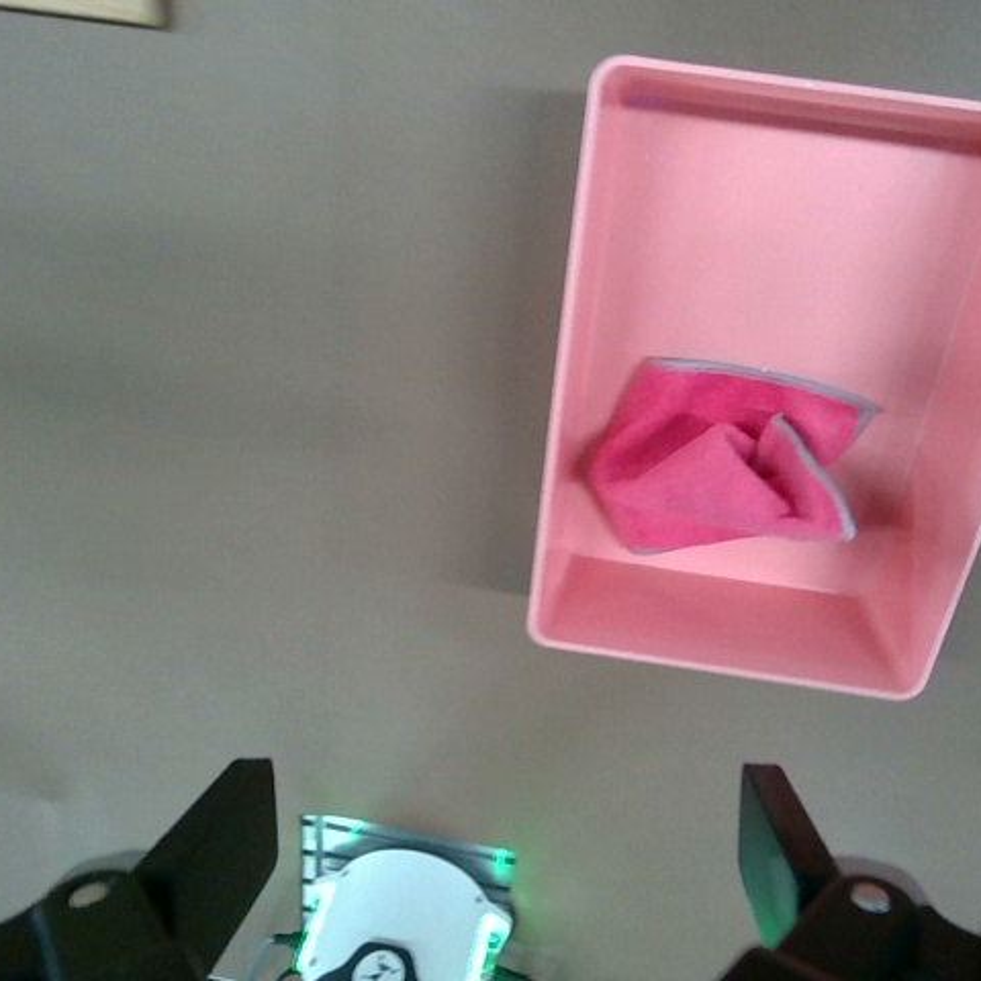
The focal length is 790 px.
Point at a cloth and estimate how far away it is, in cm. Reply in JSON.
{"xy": [718, 481], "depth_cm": 45.1}
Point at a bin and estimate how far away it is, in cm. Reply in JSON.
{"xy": [728, 636], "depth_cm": 50.5}
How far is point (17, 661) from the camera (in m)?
0.661
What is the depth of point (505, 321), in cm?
50.6
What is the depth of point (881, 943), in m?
0.095
